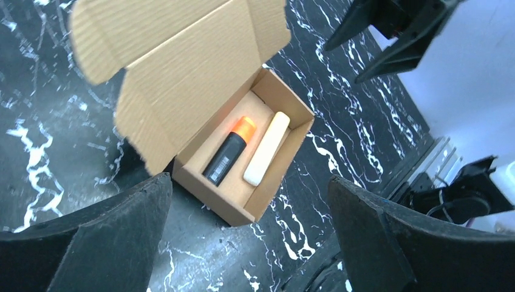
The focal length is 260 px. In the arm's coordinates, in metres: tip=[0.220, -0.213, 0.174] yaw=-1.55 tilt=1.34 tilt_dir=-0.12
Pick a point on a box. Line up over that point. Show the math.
Box: at (192, 47)
Where the gripper would land: (172, 219)
Offset right in the picture ~ -0.027 m (measured parallel to the ground, though from here the point appears right of the landing spot)
Offset up in the picture ~ 0.137 m
Picture right, in the arm's axes = (cos(yaw), sin(yaw)) = (cos(-1.55), sin(-1.55)) = (0.021, -1.000)
Picture up, in the arm's axes = (-sin(yaw), cos(yaw)) = (1.000, 0.021)
Move = offset right * picture right + offset up * picture up = -0.027 * (0.021, -1.000) + 0.137 * (1.000, 0.021) = (0.136, 0.030) m
Target = tip + move = (0.220, -0.213) + (0.136, 0.030) = (0.356, -0.183) m
Length of the move = sqrt(0.136**2 + 0.030**2) = 0.139 m
Lined up to begin with (within 0.02 m)? 0.139 >= 0.02, so no
